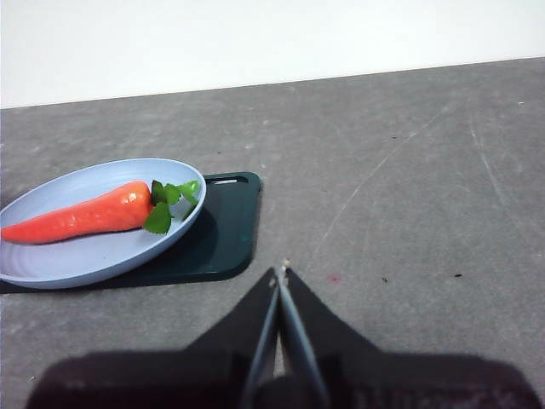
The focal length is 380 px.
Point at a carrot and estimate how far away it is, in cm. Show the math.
Location: (122, 209)
Endpoints: (27, 243), (151, 198)
Apparent size = sqrt((151 - 27)^2 + (243 - 198)^2) = 132 px
Actual size ≈ 12.1 cm
Depth = focal length * actual size / apparent size = 380 * 12.1 / 132 = 34.8 cm
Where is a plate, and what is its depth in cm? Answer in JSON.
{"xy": [83, 260], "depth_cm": 33.8}
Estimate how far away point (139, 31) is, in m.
0.71
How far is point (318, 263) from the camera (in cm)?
31.5
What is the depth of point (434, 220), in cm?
34.4
